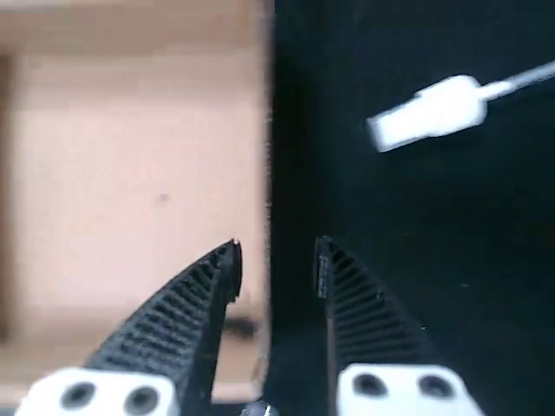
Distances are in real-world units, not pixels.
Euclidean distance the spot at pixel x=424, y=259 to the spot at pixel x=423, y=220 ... 1.9 cm
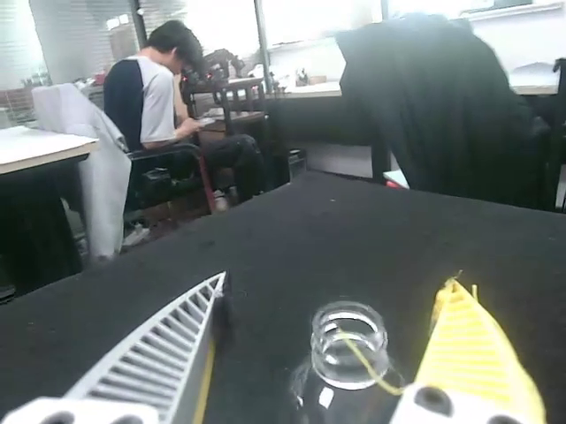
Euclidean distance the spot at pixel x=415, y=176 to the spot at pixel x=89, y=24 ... 213.3 cm
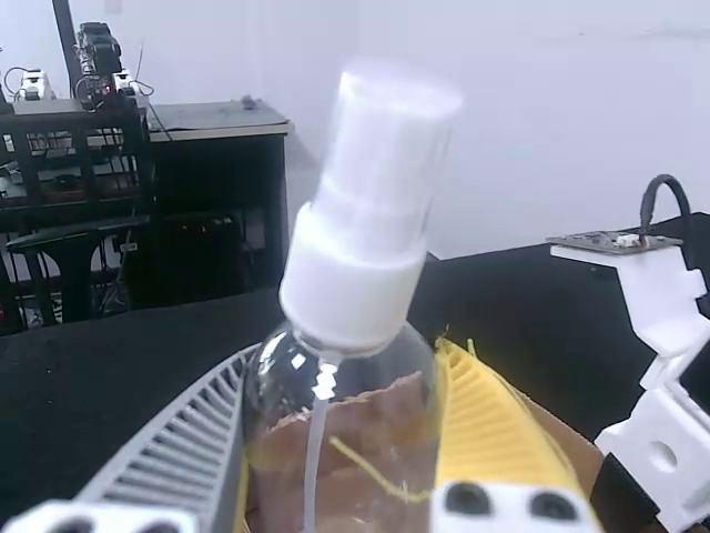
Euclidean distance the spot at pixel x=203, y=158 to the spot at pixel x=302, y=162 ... 42.8 cm
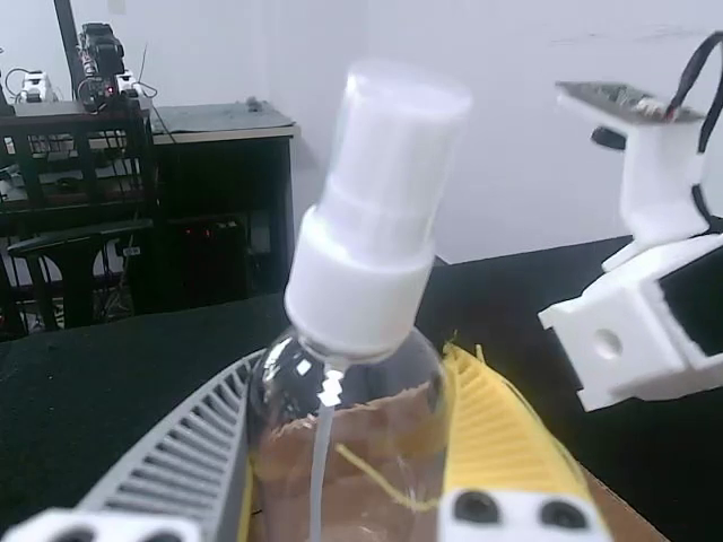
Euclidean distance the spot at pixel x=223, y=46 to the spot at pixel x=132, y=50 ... 27.9 cm
